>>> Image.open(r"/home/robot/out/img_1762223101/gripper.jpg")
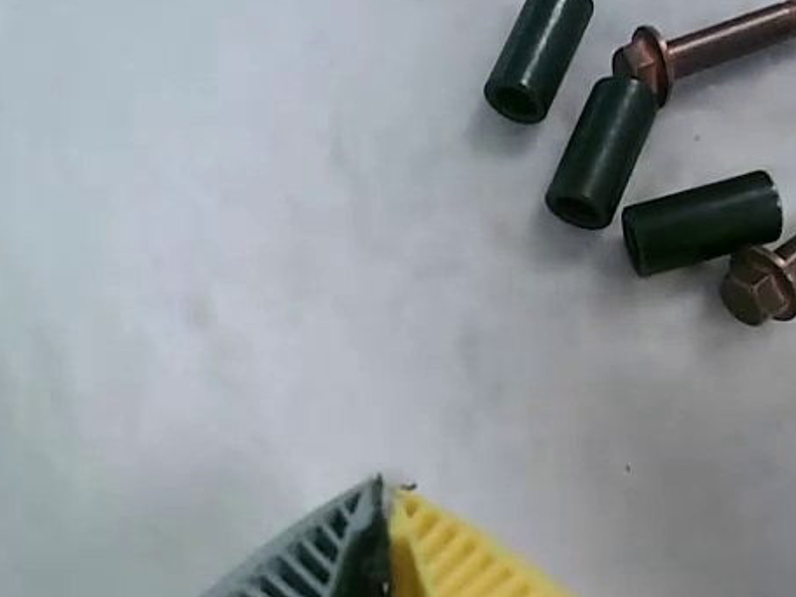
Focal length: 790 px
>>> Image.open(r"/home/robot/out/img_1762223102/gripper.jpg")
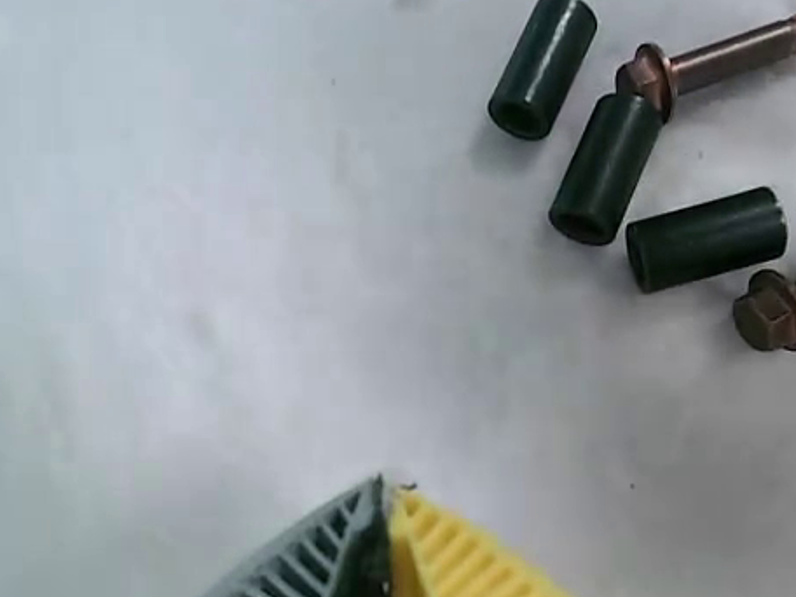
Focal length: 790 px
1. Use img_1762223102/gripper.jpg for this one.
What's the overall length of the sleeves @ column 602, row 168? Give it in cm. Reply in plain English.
Best guess, 3.5 centimetres.
